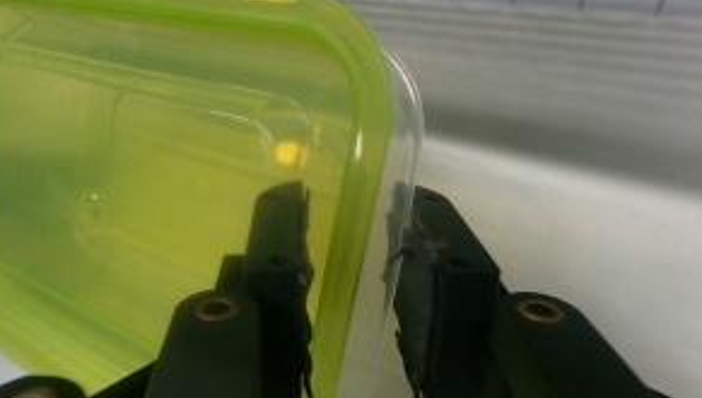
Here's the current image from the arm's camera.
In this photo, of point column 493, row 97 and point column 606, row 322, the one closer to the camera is point column 606, row 322.
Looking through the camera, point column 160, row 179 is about 15.0 centimetres away.
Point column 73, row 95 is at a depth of 15.7 centimetres.
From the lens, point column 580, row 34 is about 20.7 centimetres away.
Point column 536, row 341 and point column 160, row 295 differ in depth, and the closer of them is point column 536, row 341.
